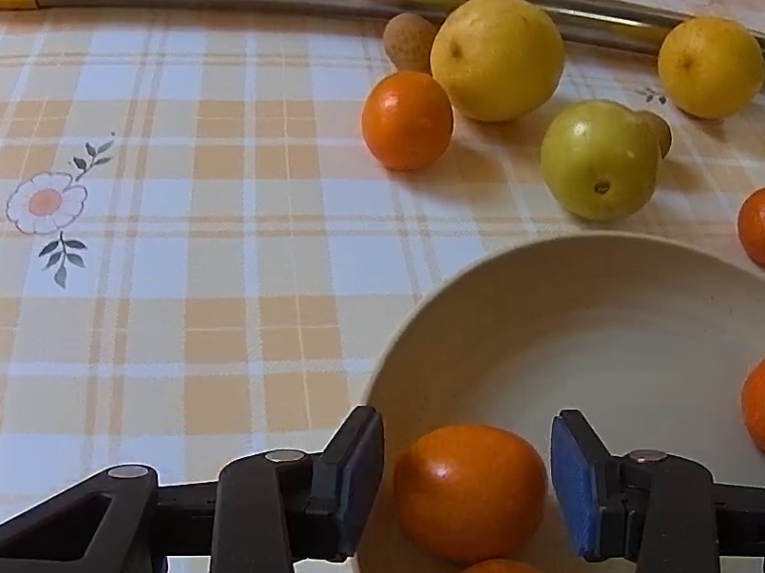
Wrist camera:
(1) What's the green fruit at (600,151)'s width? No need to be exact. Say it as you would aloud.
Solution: Forty-six millimetres.
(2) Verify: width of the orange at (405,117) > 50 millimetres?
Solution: No.
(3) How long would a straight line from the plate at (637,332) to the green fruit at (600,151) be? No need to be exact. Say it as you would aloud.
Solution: Sixty-eight millimetres.
